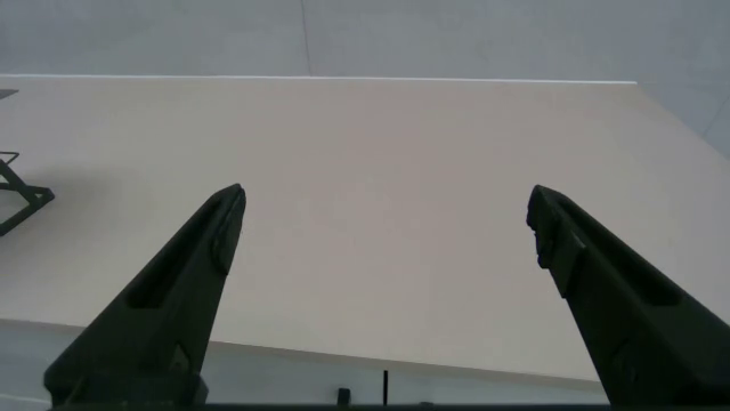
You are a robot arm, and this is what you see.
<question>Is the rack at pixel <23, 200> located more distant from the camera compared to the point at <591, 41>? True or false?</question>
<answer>False</answer>
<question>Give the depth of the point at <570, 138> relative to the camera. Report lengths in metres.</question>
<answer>0.53 metres</answer>
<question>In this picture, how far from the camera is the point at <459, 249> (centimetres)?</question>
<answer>36 centimetres</answer>
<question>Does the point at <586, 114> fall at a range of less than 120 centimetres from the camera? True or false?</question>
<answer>True</answer>
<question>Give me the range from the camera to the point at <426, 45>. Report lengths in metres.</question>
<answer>0.69 metres</answer>
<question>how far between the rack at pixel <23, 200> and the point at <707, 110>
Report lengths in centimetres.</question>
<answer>110 centimetres</answer>
